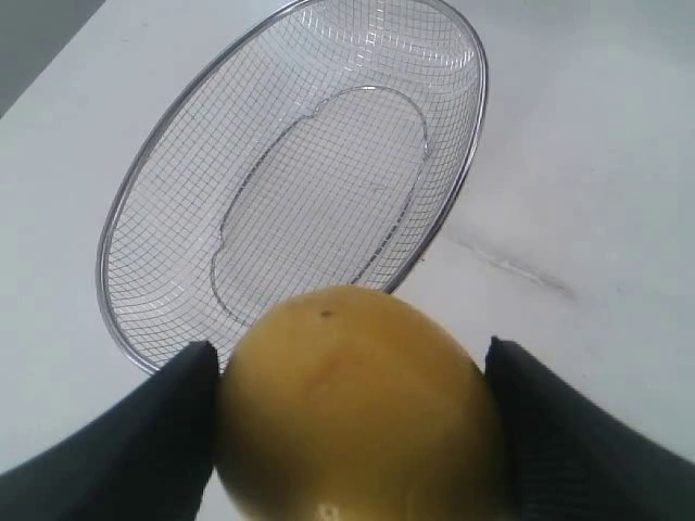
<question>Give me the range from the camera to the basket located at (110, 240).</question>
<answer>approximately 13.9 inches</answer>
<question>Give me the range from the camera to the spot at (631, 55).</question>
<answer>approximately 15.5 inches</answer>
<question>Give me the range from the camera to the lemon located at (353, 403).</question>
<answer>approximately 3.5 inches</answer>
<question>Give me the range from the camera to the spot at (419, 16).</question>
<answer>approximately 14.9 inches</answer>
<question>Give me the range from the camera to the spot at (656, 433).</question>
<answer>approximately 11.2 inches</answer>
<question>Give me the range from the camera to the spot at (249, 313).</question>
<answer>approximately 14.6 inches</answer>
